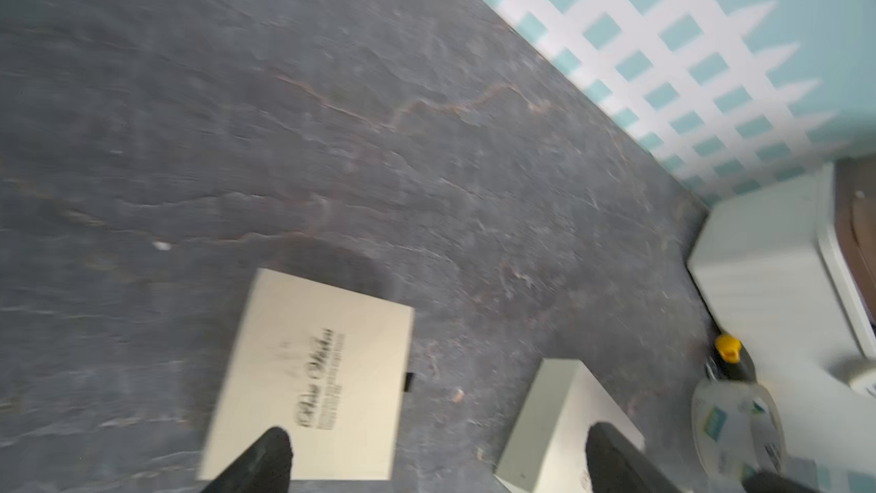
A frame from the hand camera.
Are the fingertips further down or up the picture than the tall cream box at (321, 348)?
down

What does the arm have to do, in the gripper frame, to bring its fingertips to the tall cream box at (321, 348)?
left 5.4 centimetres, down 2.3 centimetres and forward 6.4 centimetres

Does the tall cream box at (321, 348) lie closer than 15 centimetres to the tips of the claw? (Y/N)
Y

